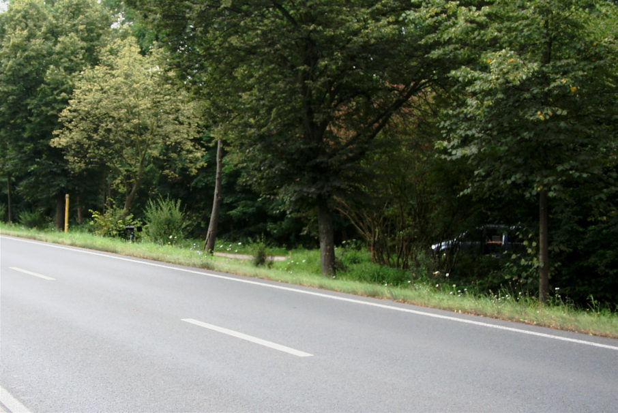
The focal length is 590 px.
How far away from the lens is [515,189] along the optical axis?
11859 mm

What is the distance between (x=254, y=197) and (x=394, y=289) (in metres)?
29.5

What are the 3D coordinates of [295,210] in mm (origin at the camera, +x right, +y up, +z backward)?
(-394, -131, -17453)

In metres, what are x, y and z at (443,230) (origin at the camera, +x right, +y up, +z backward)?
(4.28, -0.77, -18.72)

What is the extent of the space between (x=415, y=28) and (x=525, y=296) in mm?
7442

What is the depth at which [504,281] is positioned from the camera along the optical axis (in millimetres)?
15617

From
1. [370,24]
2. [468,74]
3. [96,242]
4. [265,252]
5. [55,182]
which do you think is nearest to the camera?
[468,74]

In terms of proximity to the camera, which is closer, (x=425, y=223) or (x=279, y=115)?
(x=279, y=115)

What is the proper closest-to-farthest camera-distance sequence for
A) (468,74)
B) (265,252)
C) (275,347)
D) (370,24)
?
(275,347) → (468,74) → (370,24) → (265,252)

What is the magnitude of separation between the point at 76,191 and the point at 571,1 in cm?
3394

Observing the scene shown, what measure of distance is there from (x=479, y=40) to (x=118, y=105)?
77.8 ft

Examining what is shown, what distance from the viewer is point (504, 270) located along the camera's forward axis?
15.0 metres

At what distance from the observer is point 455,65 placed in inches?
617

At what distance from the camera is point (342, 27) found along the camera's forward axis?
14.4 meters

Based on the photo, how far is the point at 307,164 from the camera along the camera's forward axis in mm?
16406

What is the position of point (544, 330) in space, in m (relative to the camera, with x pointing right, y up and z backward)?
(2.98, -1.56, -7.44)

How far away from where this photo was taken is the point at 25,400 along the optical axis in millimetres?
4785

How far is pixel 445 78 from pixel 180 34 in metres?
7.48

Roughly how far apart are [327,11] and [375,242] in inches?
375

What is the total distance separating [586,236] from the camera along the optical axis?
13.9 meters

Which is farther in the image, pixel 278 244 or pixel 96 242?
pixel 278 244

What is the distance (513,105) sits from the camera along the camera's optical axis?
1030 cm

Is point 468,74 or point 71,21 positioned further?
point 71,21
